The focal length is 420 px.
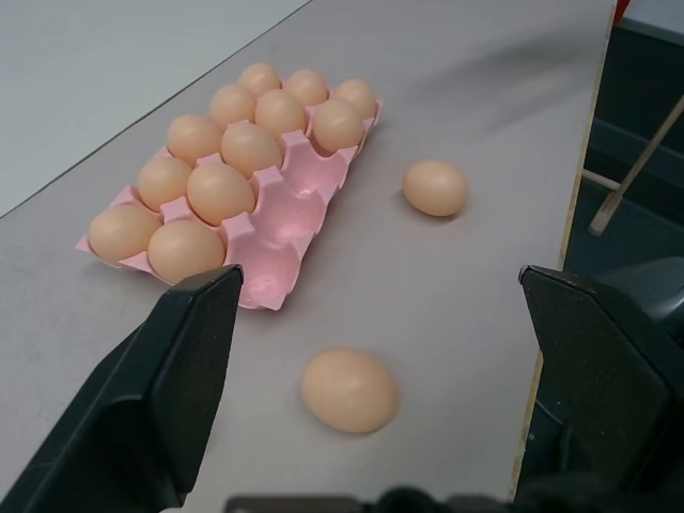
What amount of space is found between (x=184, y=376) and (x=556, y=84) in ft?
1.552

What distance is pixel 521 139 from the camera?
364 mm

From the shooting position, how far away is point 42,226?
0.296 m

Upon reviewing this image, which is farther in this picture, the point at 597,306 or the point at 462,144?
the point at 462,144

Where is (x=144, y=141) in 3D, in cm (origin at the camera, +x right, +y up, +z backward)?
(-17.1, 10.1, -36.3)

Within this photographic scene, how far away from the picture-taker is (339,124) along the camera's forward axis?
0.299 m

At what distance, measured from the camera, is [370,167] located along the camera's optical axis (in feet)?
1.118

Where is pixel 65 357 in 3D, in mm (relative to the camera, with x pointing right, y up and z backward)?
(-154, -56, -233)

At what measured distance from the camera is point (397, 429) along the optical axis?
0.684 ft

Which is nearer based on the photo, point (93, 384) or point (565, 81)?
point (93, 384)

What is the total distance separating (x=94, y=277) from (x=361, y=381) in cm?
18.9

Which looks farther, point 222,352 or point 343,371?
point 343,371

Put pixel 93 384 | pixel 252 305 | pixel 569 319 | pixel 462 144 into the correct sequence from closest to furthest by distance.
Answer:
pixel 93 384 → pixel 569 319 → pixel 252 305 → pixel 462 144

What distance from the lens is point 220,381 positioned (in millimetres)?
87

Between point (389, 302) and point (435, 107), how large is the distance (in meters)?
0.226

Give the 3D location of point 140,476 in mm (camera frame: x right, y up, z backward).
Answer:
(-31, -33, -63)

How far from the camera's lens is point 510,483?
0.636ft

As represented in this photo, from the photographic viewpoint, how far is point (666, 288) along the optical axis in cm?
42.2

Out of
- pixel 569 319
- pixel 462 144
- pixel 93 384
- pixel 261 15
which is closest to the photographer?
pixel 93 384

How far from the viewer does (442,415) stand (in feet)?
0.699

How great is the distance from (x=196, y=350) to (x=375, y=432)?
0.518 feet

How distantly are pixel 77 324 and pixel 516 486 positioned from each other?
0.252 m

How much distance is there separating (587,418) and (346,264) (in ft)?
0.669
